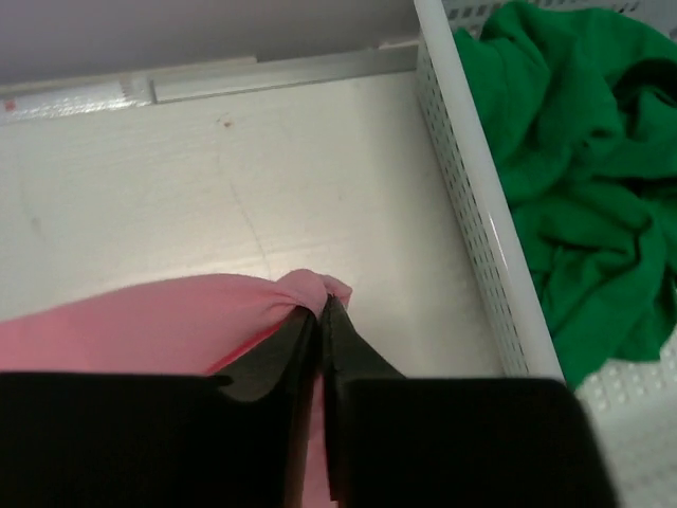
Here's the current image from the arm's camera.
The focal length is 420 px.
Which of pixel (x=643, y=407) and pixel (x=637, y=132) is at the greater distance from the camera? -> pixel (x=643, y=407)
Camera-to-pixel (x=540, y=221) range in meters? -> 0.268m
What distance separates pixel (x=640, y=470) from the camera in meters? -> 0.284m
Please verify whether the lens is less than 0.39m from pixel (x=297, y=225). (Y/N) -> Y
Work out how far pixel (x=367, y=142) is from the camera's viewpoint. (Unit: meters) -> 0.295m
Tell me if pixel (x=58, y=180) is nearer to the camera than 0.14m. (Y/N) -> N
